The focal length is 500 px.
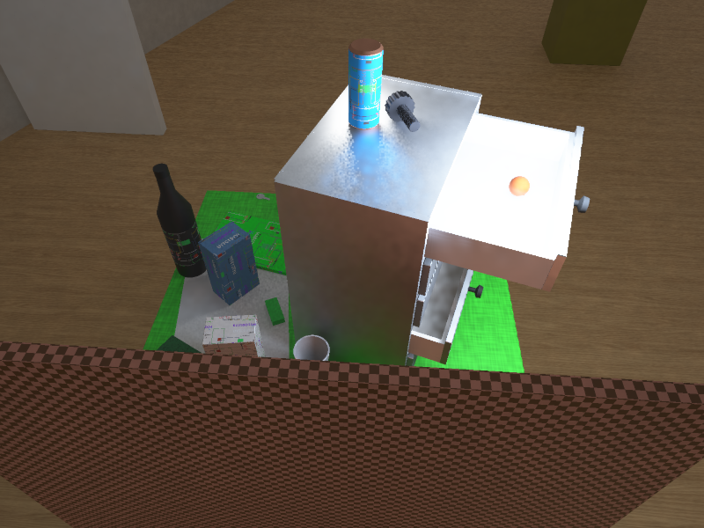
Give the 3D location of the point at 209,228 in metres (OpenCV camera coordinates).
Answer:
(-0.383, -0.096, 1.349)

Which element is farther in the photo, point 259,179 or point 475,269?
point 259,179

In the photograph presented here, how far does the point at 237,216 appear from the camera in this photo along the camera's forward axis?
4.482 ft

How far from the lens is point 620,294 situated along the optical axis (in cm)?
218.1

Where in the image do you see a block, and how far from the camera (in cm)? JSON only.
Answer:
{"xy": [275, 311], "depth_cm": 114.5}

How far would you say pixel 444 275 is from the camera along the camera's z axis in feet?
3.62

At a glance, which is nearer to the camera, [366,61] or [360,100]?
[366,61]

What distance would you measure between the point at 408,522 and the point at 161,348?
0.61 m

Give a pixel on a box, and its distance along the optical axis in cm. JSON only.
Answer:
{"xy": [230, 262], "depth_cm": 109.3}

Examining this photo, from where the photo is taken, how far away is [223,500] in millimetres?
711

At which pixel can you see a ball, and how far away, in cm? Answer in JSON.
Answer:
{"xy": [519, 186], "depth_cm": 84.4}

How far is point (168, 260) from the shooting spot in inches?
90.17

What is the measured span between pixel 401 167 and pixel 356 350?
1.301 feet

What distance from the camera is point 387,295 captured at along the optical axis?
84.1cm

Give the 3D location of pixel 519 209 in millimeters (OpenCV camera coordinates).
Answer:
(282, -91, 845)

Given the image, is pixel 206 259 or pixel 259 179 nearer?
pixel 206 259

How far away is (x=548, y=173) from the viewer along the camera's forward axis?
91.3 cm

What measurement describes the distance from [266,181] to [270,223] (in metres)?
1.40

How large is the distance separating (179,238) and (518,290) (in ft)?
5.07

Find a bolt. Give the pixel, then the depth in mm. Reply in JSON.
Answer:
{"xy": [402, 109], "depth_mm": 832}

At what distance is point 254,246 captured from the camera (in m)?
1.29
